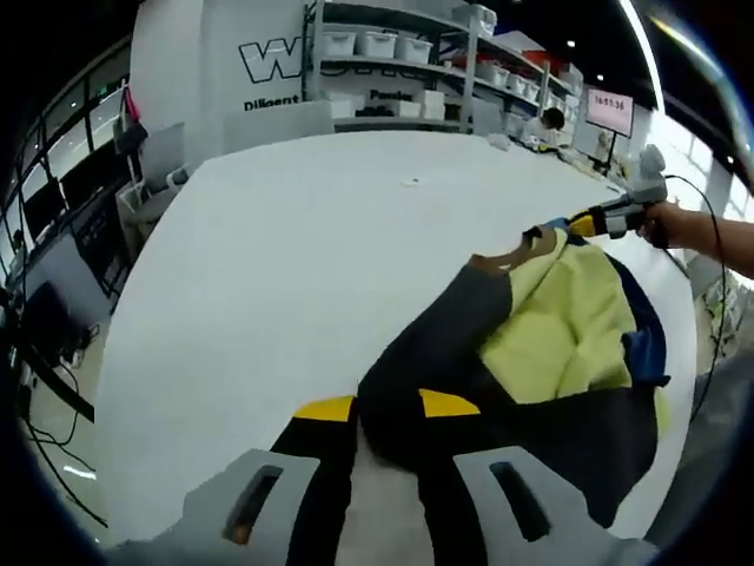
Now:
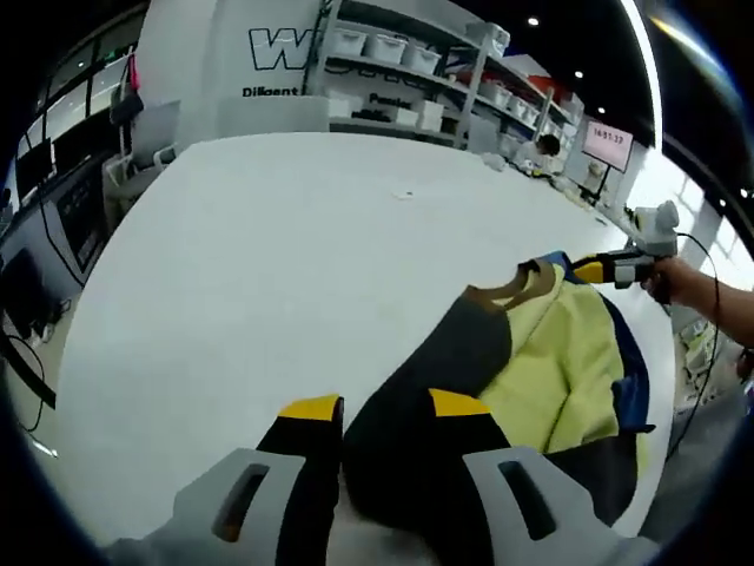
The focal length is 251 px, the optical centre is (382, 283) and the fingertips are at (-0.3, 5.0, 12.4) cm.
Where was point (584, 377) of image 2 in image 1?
[590, 330]
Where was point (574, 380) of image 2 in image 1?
[580, 332]
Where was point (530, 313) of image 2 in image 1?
[531, 271]
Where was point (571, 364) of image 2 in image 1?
[577, 319]
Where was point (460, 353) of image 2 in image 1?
[463, 314]
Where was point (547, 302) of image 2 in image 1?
[548, 262]
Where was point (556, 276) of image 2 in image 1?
[558, 239]
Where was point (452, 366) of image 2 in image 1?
[456, 326]
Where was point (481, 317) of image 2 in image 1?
[484, 281]
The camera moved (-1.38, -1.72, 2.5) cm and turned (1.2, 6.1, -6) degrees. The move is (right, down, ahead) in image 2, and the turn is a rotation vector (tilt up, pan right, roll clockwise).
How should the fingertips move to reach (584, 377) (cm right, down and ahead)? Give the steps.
In image 1: (590, 330)
Lens distortion: too large to triangulate
Depth by eye ~ 15.4 cm
Right of the camera ~ 17.8 cm
Down from the camera ~ 8.3 cm
From the fingertips = (right, down, depth) - fingertips = (17.8, 8.3, 15.4) - (-0.3, 5.0, 12.4) = (18.1, 3.3, 3.0) cm
Is that point where the fingertips would close? no
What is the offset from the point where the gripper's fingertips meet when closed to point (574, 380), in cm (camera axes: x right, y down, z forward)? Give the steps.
In image 1: (580, 332)
Lens distortion: too large to triangulate
Depth by eye ~ 15.7 cm
Right of the camera ~ 16.6 cm
Down from the camera ~ 8.4 cm
From the fingertips = (right, down, depth) - fingertips = (16.6, 8.4, 15.7) - (-0.3, 5.0, 12.4) = (16.9, 3.4, 3.3) cm
Is that point where the fingertips would close? no
